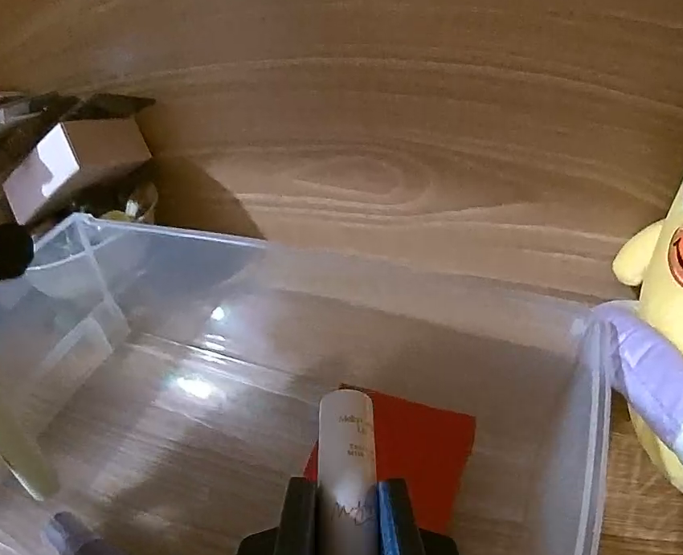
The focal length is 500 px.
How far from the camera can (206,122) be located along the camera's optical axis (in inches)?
11.65

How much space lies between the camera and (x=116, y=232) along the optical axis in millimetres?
228

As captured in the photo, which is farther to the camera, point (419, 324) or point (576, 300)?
point (576, 300)

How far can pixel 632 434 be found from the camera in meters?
0.198

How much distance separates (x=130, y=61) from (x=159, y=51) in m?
0.024

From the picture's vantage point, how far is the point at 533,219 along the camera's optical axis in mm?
267

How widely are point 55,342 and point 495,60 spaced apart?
26.9 cm

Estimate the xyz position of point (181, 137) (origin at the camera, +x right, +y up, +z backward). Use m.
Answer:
(-0.103, 0.095, -0.306)

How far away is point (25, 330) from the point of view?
0.701ft

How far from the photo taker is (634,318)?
158mm

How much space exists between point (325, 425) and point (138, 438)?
0.433 ft

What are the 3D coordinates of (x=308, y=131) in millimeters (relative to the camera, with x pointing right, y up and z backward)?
(-19, 86, -282)

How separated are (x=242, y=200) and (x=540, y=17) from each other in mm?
211

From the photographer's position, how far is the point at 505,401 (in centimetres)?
19.6

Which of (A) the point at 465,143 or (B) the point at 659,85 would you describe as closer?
(B) the point at 659,85

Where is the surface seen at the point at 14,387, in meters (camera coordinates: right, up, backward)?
(-0.165, -0.048, -0.207)

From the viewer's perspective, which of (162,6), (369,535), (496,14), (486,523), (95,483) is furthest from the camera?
(162,6)

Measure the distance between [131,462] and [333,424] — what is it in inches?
5.11

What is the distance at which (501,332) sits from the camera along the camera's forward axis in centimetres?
17.6

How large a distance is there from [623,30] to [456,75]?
91 millimetres

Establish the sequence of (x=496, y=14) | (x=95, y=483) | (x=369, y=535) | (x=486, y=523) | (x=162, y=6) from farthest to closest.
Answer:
(x=162, y=6) → (x=496, y=14) → (x=95, y=483) → (x=486, y=523) → (x=369, y=535)

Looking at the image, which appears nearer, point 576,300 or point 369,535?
point 369,535

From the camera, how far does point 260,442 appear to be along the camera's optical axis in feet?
0.683
